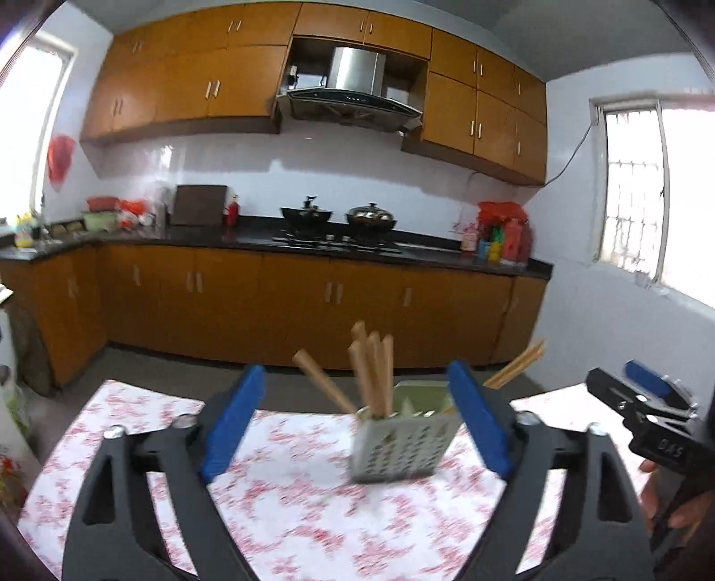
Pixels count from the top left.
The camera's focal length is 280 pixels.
Give me the direct distance from the grey perforated utensil holder @ (398, 440) to the floral tablecloth @ (290, 505). Measure in m. Approximately 0.17 meters
From this vantage point, how far off is the grey perforated utensil holder @ (398, 440)? Measure in m. Approximately 0.30 meters
What's the length of the vector from the point at (581, 393) to the point at (312, 522)? Measure in m. Approximately 0.79 meters
What's the distance from my viewpoint to the floral tablecloth @ (290, 505)? Measure in m. Approximately 0.27 meters
How far does the camera sit from the point at (260, 295)? Measure in m. Approximately 1.41 meters
